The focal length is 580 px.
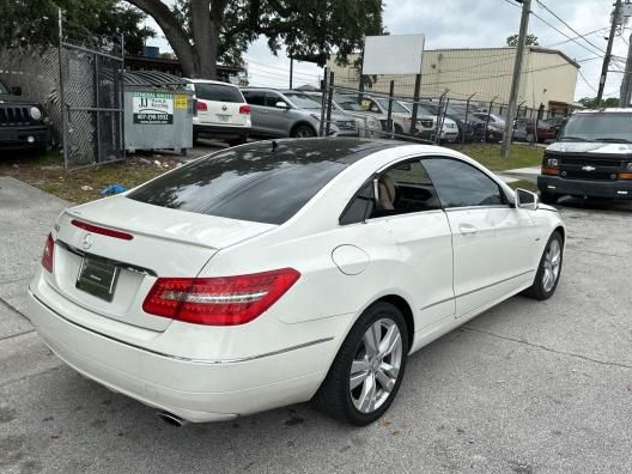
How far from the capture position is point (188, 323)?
248cm

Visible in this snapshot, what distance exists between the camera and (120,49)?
10371mm

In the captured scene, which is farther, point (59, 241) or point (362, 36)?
point (362, 36)

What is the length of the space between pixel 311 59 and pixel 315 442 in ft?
99.1

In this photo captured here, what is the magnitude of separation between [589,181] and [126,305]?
980 cm

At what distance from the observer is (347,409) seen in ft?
9.91

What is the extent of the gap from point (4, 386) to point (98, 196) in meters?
5.37

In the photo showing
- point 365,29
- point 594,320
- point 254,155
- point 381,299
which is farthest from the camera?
point 365,29

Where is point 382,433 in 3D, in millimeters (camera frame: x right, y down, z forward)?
(360, 1064, 3124)

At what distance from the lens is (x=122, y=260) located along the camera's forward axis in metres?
2.69

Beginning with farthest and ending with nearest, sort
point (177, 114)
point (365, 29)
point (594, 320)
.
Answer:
point (365, 29), point (177, 114), point (594, 320)

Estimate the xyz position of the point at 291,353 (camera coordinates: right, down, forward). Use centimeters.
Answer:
(-11, 53, 262)

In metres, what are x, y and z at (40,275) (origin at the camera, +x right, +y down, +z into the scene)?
(-1.55, 0.22, 3.29)

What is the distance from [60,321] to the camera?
2.90 metres

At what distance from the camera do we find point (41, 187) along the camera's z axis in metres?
8.75

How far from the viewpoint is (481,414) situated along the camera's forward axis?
333cm

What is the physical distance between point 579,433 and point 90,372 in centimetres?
259

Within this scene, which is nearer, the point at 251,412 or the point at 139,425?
the point at 251,412

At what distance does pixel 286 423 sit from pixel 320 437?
225 millimetres

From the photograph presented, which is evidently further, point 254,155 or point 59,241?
point 254,155

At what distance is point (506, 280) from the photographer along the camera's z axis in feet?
14.8

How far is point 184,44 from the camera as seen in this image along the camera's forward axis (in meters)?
25.0

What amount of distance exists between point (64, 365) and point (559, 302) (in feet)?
14.1
